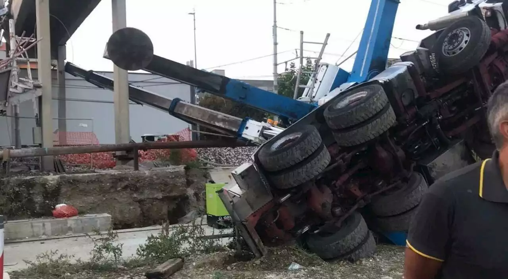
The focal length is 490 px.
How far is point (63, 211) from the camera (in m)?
7.668
